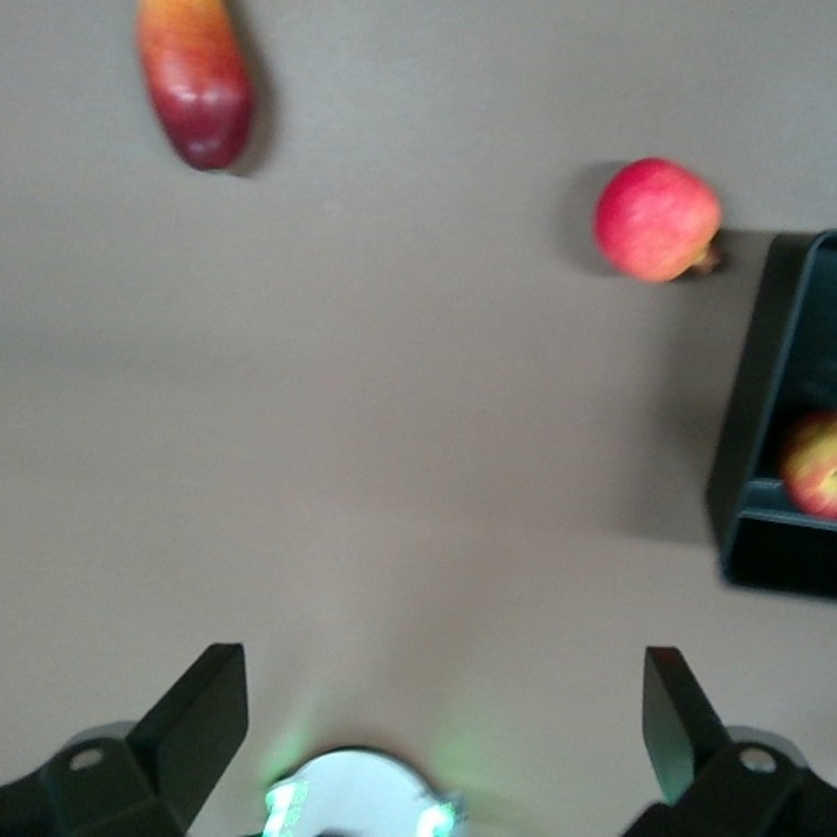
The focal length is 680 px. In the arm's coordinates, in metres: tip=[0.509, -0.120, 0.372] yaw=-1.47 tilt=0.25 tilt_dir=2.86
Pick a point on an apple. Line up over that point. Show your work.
Apple: at (834, 462)
Going straight down, the gripper lands at: (519, 350)
Error right in the picture ≈ 0.217 m
Error up in the picture ≈ -0.064 m
Picture right, in the arm's axes = (cos(yaw), sin(yaw)) = (cos(-1.47), sin(-1.47)) = (0.101, -0.995)
Picture up, in the arm's axes = (-sin(yaw), cos(yaw)) = (0.995, 0.101)
Move = error right * picture right + error up * picture up = 0.217 * (0.101, -0.995) + (-0.064) * (0.995, 0.101) = (-0.042, -0.222) m
New position = tip + move = (0.509, -0.120) + (-0.042, -0.222) = (0.467, -0.342) m
Distance to move = sqrt((-0.042)^2 + (-0.222)^2) = 0.226 m
Lined up before the move (within 0.02 m)? 0.226 >= 0.02, so no
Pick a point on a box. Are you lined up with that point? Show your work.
Box: at (743, 438)
Going straight down, the gripper lands at: (519, 350)
Error right in the picture ≈ 0.153 m
Error up in the picture ≈ -0.046 m
Picture right, in the arm's axes = (cos(yaw), sin(yaw)) = (cos(-1.47), sin(-1.47)) = (0.101, -0.995)
Picture up, in the arm's axes = (-sin(yaw), cos(yaw)) = (0.995, 0.101)
Move = error right * picture right + error up * picture up = 0.153 * (0.101, -0.995) + (-0.046) * (0.995, 0.101) = (-0.030, -0.157) m
New position = tip + move = (0.509, -0.120) + (-0.030, -0.157) = (0.479, -0.277) m
Distance to move = sqrt((-0.030)^2 + (-0.157)^2) = 0.160 m
Lined up (within 0.02 m)? 0.160 >= 0.02, so no
